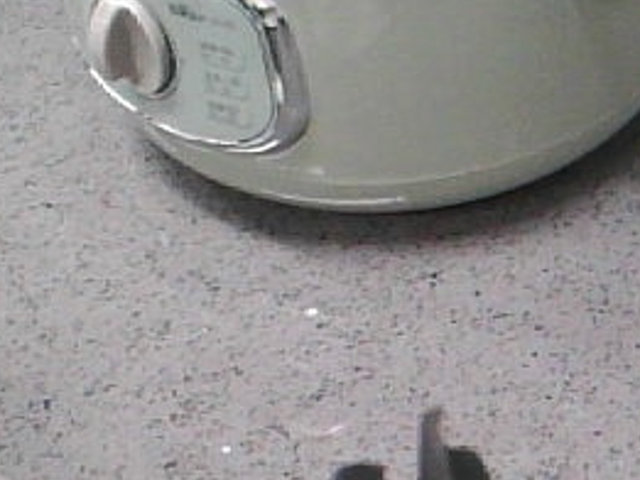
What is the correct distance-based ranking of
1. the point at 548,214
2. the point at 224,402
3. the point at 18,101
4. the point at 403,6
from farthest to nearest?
the point at 18,101 → the point at 548,214 → the point at 224,402 → the point at 403,6

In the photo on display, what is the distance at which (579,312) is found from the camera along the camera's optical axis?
419 mm

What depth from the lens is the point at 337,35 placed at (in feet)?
1.249

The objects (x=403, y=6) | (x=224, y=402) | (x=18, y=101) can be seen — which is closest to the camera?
(x=403, y=6)

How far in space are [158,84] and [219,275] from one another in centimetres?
7.8

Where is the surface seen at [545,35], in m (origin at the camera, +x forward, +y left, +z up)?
(0.394, -0.074, 0.068)

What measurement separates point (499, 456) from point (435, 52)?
131 millimetres

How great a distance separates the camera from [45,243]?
1.557 feet

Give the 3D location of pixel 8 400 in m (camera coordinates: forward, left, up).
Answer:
(0.421, 0.106, -0.055)

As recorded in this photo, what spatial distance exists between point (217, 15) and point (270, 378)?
0.123 meters

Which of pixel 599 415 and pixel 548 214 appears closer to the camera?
pixel 599 415

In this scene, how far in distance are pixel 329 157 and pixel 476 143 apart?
0.168 ft

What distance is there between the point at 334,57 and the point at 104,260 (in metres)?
0.134

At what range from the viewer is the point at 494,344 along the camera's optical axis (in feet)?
1.353

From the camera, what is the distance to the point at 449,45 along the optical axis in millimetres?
386

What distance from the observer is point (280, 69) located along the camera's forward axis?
0.390 m

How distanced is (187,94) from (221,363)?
0.094 m

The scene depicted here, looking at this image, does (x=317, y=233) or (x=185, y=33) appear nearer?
(x=185, y=33)

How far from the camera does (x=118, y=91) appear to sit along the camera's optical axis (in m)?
0.448

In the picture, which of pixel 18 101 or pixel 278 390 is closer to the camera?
pixel 278 390

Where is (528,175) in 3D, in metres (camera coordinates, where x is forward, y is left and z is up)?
(0.436, -0.076, 0.024)

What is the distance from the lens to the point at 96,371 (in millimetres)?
425

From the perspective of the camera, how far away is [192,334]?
432mm
